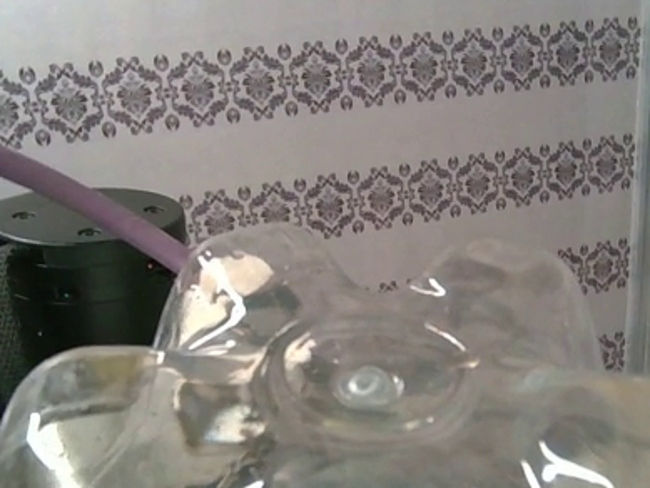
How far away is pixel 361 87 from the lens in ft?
2.296

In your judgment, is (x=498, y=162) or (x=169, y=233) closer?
(x=169, y=233)

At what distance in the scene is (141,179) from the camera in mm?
663

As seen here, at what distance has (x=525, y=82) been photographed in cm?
74.7

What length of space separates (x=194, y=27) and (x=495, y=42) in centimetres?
32.1

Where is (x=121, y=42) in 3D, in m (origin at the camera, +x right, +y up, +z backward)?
(-0.187, 0.185, -0.632)

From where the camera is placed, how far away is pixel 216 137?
0.673 metres

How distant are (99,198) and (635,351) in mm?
861

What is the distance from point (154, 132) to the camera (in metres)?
0.656

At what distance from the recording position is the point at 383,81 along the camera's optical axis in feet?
2.311

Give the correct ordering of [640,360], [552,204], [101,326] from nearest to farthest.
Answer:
[101,326] → [552,204] → [640,360]

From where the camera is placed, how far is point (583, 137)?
2.569 feet

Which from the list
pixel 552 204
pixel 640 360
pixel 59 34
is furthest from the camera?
pixel 640 360

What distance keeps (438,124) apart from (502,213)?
13.6 centimetres

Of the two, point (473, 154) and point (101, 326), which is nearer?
point (101, 326)

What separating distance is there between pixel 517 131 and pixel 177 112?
0.378m

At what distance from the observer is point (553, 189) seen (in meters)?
0.790

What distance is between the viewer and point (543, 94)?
75.6 centimetres

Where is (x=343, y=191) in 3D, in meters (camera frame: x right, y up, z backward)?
(0.021, 0.056, -0.720)

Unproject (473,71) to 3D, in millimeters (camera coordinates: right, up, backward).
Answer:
(164, 189, -728)

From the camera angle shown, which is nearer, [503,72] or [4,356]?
[4,356]

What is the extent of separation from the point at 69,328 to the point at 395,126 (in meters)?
0.569

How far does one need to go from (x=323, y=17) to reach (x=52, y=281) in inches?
21.46
